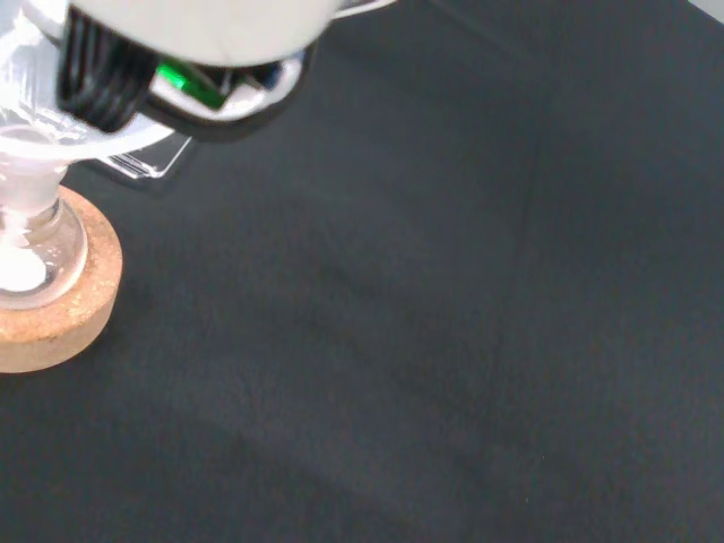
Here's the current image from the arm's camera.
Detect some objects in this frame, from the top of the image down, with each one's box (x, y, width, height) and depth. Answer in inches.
1. round-bottom glass flask: [0, 126, 87, 184], 9.9 in
2. clear plastic tray: [86, 132, 109, 64], 13.8 in

